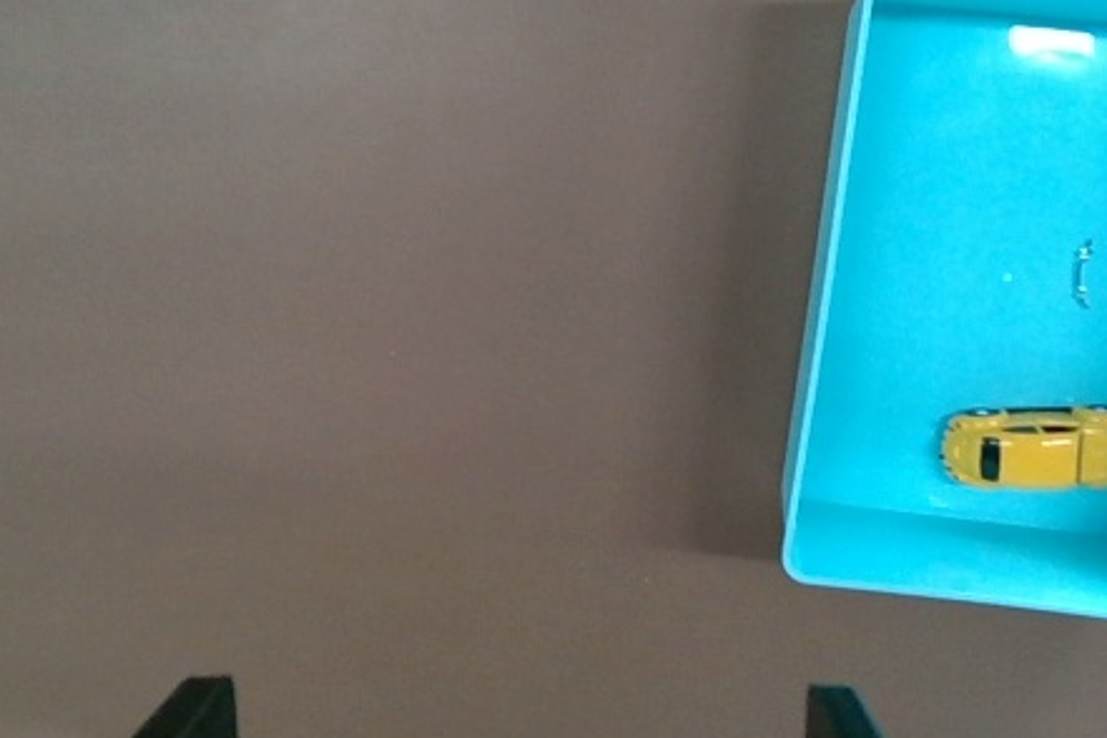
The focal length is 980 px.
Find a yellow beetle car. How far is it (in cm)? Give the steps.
Pixel: (997, 448)
Endpoints: (1036, 410), (1036, 488)
Size in pixels = 488 - 410 = 78 px
Physical size ≈ 4.5 cm
Depth = focal length · physical size / size in pixels = 980 · 4.5 / 78 = 56.5 cm
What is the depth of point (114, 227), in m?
0.612
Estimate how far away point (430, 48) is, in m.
0.574
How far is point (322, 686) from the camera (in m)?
0.666
